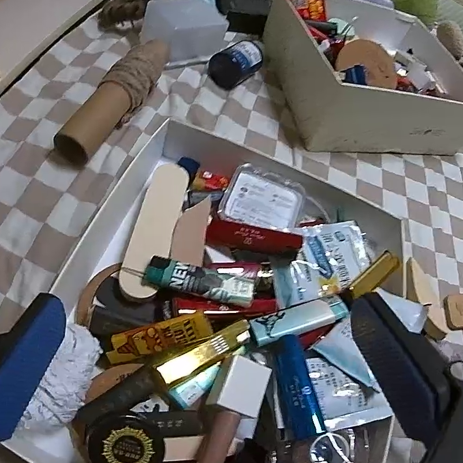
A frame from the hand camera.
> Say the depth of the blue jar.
438 mm
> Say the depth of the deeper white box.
408 mm
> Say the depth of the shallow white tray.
289 mm
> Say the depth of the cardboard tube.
350 mm
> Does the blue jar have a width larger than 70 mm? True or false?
false
